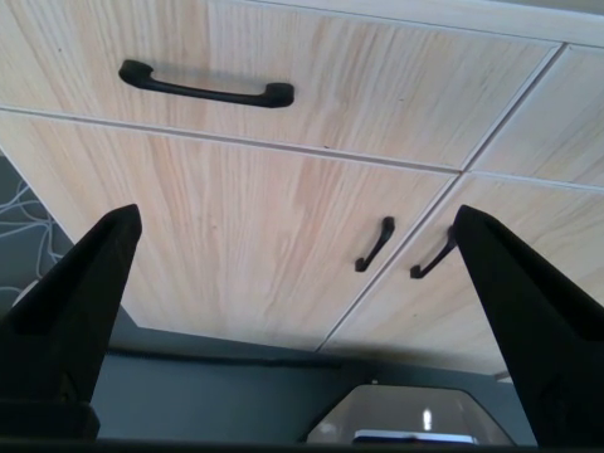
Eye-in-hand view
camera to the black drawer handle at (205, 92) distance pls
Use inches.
Estimated at 11.7 in.

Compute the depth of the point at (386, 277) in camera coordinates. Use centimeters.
60.0 cm, roughly.

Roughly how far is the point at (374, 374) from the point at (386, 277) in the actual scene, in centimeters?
That's roughly 56.1 cm.

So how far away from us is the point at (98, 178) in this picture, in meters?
It's roughly 0.433 m from the lens.

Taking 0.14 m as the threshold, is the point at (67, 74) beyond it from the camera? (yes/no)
yes

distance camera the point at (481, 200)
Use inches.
16.5 in from the camera.

